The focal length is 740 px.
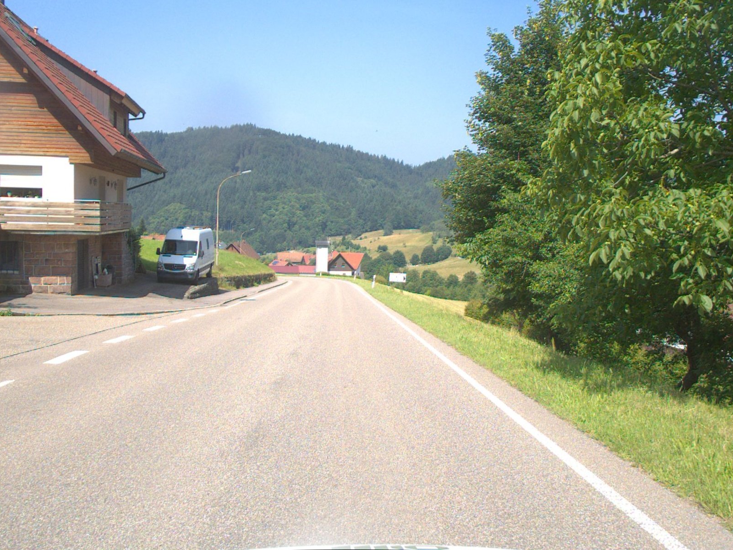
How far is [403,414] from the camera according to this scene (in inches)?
311

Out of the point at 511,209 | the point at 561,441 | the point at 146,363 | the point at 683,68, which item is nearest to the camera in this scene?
the point at 561,441

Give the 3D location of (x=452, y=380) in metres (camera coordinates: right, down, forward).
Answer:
(1.20, 1.40, 10.39)

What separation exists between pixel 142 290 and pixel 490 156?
54.5 feet

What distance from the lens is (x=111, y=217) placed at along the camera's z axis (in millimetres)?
31687

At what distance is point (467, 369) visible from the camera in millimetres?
11574

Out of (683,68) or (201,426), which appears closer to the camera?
(201,426)

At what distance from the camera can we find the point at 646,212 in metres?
7.71

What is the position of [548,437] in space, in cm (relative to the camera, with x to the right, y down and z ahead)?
(169, 144, 690)

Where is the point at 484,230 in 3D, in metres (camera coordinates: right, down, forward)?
(3.92, -1.39, 24.51)

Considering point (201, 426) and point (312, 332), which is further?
point (312, 332)

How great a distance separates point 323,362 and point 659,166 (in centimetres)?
579

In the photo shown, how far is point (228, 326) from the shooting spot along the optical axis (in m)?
18.7

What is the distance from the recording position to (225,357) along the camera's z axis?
41.0 ft

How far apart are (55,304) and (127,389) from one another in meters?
16.9

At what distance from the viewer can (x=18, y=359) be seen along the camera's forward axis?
1147cm

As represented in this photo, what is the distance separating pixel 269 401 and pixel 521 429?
2.90 m

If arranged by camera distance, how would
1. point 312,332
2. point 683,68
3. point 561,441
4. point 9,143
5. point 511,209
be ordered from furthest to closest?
point 9,143 > point 511,209 > point 312,332 > point 683,68 > point 561,441

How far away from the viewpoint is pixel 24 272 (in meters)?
27.6

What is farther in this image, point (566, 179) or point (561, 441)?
point (566, 179)

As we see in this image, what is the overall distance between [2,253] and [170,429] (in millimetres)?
23982

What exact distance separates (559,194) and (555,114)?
1.03m

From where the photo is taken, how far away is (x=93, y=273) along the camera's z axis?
31486mm
